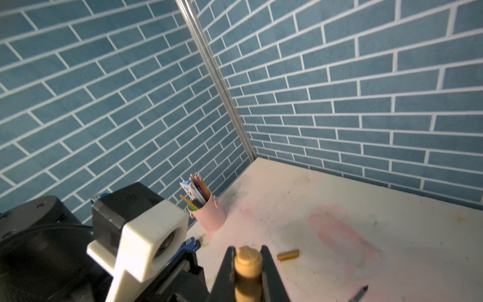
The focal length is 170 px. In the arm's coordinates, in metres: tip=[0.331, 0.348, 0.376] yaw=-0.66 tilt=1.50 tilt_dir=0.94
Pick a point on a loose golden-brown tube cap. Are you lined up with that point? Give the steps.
Loose golden-brown tube cap: pixel (288, 255)
Spot straight below the gripper: below the image
Gap right in the image ≈ -0.028 m
Gap up in the image ≈ 0.198 m
Image right, in the arm's axes = (cos(yaw), sin(yaw)) = (cos(-0.66), sin(-0.66)) = (0.790, -0.613)
Image up, in the arm's axes = (-sin(yaw), cos(yaw)) = (0.613, 0.790)
Move = gap right × image right + gap up × image up = -0.028 × (0.790, -0.613) + 0.198 × (0.613, 0.790) = (0.099, 0.174) m
New position = tip + move = (0.331, 0.348) + (0.099, 0.174) = (0.430, 0.522) m
Length of the move = √(0.099² + 0.174²) = 0.200 m
Lined up (within 0.02 m)? 0.200 ≥ 0.02, so no
